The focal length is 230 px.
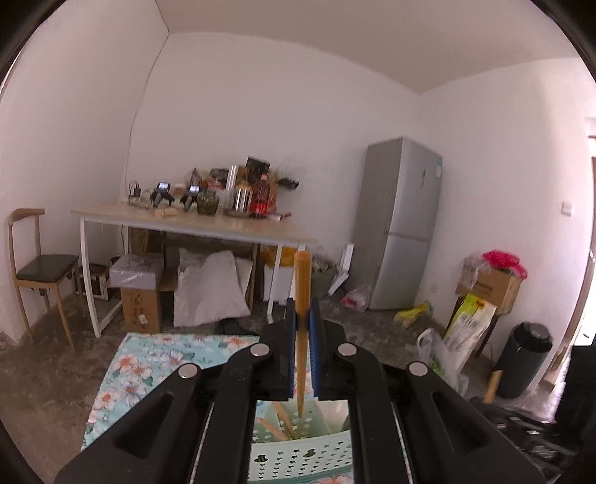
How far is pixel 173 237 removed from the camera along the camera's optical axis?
1770 millimetres

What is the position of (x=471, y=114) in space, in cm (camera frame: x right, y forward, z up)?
(173.8, 147.3, 136.9)

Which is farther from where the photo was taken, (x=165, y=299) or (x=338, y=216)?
(x=338, y=216)

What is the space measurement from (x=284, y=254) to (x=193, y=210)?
2.826 feet

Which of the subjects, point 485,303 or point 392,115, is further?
point 392,115

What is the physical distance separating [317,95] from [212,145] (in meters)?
1.177

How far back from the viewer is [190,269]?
122.1 cm

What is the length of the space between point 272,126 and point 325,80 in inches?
32.57

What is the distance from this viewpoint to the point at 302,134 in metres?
2.020

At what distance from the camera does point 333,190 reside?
7.236 ft

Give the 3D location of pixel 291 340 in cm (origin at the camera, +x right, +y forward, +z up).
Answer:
(-0.3, 8.8, -3.6)

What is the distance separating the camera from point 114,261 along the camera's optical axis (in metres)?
1.550

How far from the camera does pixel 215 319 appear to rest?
1386 millimetres

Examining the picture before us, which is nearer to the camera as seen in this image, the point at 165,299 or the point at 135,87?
the point at 165,299

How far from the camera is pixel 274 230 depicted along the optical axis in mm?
1037

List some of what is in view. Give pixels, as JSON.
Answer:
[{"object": "mint star-holed basket", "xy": [298, 456]}]

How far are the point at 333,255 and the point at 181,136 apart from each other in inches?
75.55

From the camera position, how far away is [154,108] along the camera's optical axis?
1618 millimetres
